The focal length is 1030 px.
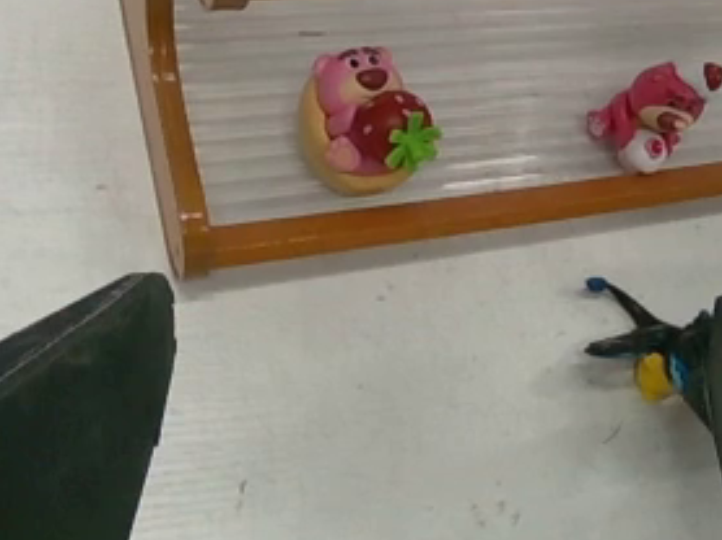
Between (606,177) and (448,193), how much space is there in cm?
7.9

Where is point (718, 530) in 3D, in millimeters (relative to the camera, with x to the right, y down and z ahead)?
(161, 118, 456)

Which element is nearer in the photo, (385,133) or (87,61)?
(385,133)

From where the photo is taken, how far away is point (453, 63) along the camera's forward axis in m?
0.495

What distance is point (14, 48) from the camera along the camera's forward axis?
1.438 ft

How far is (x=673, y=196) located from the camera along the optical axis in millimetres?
483

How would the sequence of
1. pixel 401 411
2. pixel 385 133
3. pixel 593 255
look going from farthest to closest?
pixel 593 255
pixel 401 411
pixel 385 133

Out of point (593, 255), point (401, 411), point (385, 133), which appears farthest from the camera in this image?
point (593, 255)

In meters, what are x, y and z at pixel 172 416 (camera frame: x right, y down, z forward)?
(-0.071, 0.056, 0.409)

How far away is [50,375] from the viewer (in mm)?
113

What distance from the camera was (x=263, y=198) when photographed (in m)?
0.447

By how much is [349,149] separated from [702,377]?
17.6cm

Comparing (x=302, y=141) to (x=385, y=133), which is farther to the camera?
(x=302, y=141)

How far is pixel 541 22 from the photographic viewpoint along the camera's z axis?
51.9 cm

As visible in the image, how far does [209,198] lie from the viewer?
0.439 metres

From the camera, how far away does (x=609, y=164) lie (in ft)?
1.651

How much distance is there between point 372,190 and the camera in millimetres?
441

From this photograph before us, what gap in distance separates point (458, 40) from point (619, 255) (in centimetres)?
13.3

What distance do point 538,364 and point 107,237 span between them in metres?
0.193

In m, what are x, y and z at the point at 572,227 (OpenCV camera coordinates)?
(0.102, -0.021, 0.486)

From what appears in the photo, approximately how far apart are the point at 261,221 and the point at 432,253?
82 millimetres

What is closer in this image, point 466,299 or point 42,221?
point 42,221

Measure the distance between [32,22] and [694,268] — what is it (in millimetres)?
328
